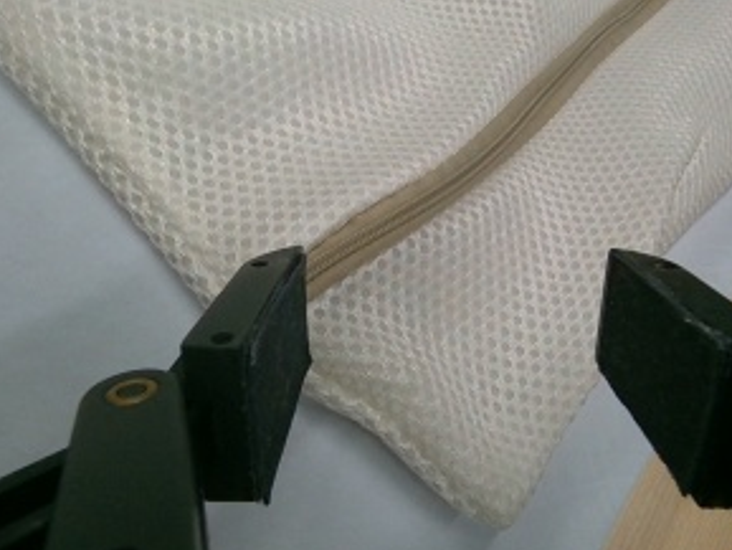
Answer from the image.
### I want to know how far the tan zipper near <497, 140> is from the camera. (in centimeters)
17.4

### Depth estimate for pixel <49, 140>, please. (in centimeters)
14.1

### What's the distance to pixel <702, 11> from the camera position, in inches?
9.2

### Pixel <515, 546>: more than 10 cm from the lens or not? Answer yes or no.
Yes

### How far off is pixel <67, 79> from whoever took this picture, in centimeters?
14.2

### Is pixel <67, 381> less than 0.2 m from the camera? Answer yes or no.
Yes

